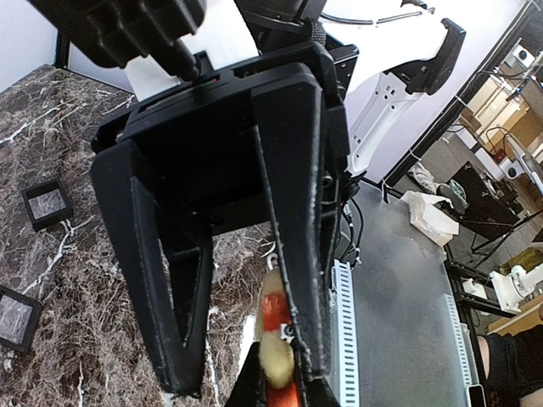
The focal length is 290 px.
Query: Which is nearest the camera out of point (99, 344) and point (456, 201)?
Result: point (99, 344)
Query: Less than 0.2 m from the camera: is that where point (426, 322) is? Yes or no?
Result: no
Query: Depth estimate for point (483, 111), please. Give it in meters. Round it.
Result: approx. 2.95 m
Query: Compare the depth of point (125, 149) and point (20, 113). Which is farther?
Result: point (20, 113)
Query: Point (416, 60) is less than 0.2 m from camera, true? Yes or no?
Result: no
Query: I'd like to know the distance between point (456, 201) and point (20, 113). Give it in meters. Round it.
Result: approx. 3.12 m
